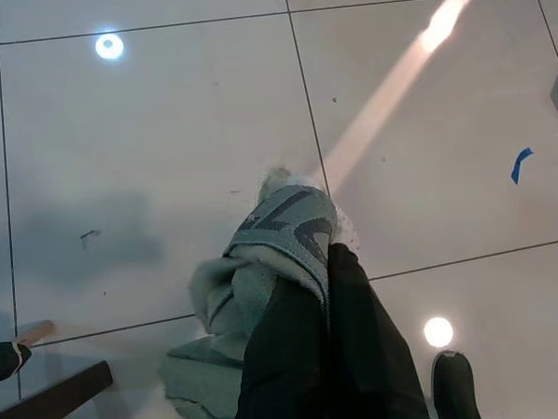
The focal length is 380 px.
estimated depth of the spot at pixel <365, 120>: 0.759 metres
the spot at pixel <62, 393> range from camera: 0.483 metres
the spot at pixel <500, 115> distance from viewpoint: 0.792 metres
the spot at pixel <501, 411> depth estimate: 0.661 metres
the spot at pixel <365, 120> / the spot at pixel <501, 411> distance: 0.591 metres
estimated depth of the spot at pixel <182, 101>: 0.735 metres
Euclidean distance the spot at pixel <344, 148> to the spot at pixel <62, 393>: 0.594 metres
